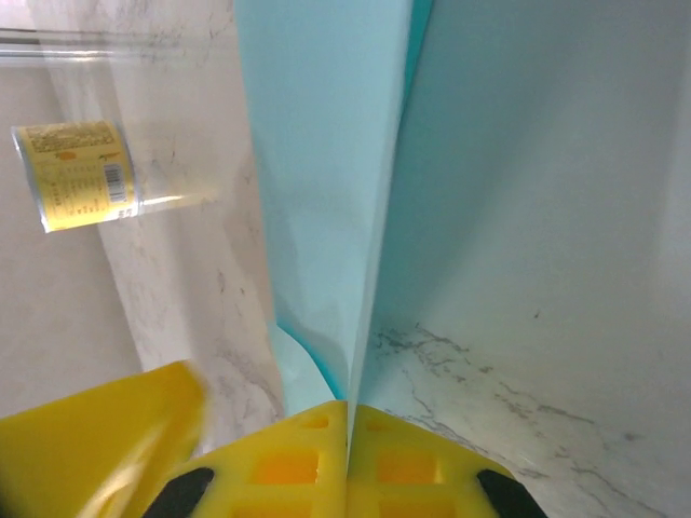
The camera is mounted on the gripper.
[request] Need to know: does aligning with the can at (78, 162) require a leftward move of the jaws? Answer yes or no.
[reply] Yes
[request] How far does the hand have to reach forward to get level with the can at (78, 162)?
[reply] 0.216 metres
[request] Using the camera on my hand, how far up or down is the can at (78, 162) from where I point?
[reply] 0.015 metres up
